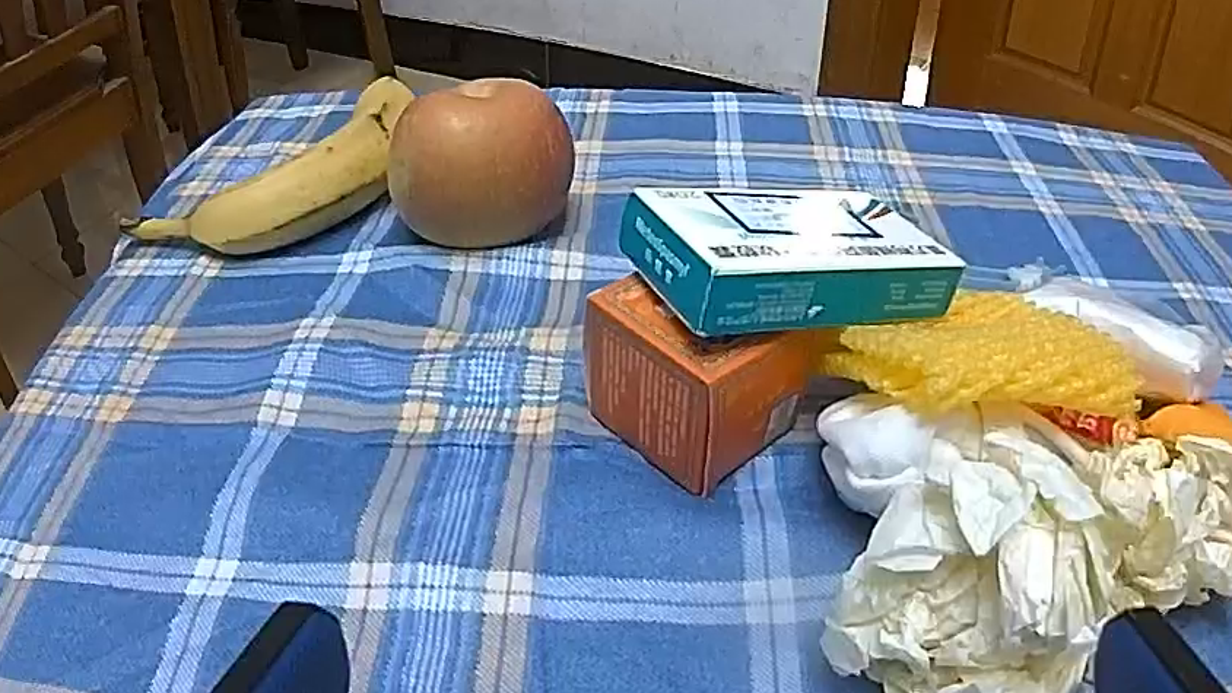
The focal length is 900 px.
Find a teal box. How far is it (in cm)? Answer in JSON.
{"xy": [790, 256], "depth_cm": 23.1}
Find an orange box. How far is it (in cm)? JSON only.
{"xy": [686, 401], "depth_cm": 23.3}
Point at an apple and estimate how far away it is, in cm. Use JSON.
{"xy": [478, 161], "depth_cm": 30.6}
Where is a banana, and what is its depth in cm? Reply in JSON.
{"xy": [288, 193], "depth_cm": 32.0}
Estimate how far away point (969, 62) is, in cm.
171.2
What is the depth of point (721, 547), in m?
0.236
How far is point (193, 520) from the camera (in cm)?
22.3
